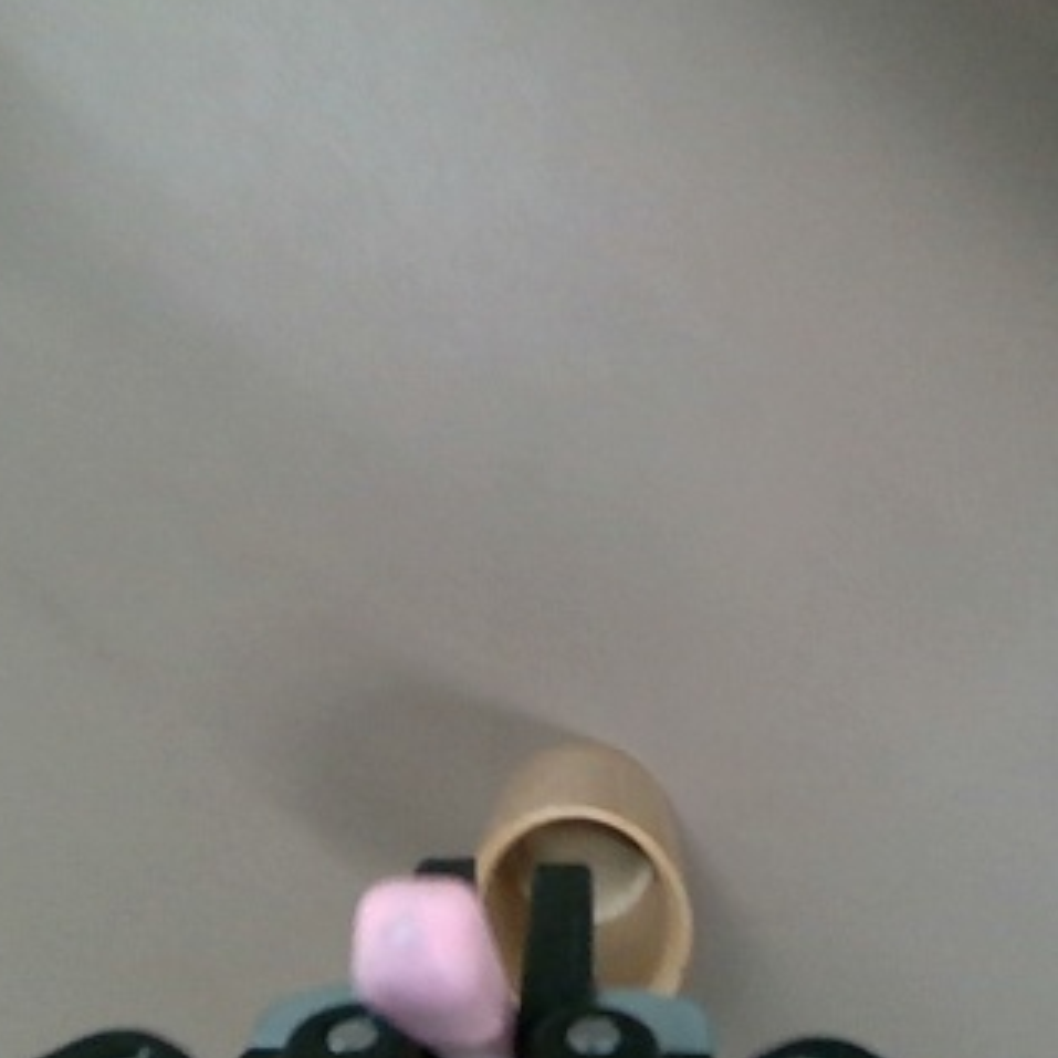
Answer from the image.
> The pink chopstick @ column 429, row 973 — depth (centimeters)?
About 12.0 cm.
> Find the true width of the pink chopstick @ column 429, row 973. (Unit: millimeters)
About 15 mm.
